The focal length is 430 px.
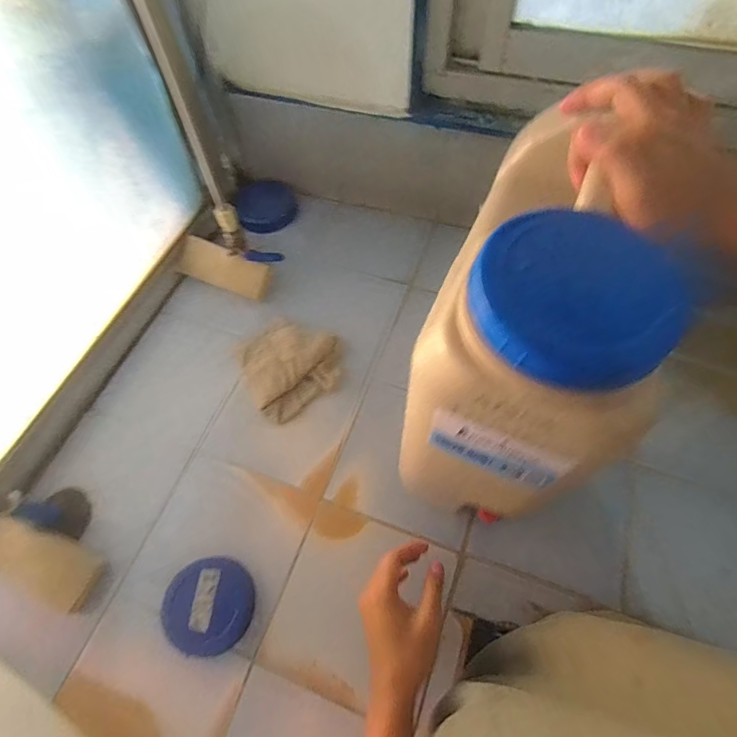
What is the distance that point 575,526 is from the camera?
1.880 ft

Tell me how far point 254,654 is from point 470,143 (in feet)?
2.58

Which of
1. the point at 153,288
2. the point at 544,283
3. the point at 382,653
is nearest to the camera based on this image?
the point at 544,283

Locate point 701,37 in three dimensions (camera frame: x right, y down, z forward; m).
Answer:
(0.424, -0.422, 0.554)

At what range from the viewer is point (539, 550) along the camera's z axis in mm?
579

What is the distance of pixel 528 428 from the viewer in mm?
293

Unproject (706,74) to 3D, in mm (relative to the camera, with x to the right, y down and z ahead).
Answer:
(486, -423, 624)

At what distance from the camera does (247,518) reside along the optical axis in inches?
23.05

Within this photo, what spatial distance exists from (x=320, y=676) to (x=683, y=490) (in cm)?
53.6

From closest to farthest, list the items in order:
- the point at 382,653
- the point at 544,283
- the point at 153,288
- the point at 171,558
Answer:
the point at 544,283 < the point at 382,653 < the point at 171,558 < the point at 153,288

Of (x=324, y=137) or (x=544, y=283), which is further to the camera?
(x=324, y=137)

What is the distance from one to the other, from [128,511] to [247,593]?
21.0 centimetres

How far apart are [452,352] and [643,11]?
0.59 meters

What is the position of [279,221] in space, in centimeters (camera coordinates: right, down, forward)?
(-17.5, -29.0, 85.9)

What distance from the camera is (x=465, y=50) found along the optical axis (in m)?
0.66

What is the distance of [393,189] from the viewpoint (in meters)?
0.84

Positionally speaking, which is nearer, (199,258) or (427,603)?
(427,603)

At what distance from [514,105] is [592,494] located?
58.4 centimetres

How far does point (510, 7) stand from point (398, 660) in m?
0.80

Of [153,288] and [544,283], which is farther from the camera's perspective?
[153,288]

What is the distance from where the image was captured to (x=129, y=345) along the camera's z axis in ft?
2.38

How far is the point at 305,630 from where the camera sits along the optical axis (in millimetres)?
533

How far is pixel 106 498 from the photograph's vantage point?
0.61 metres
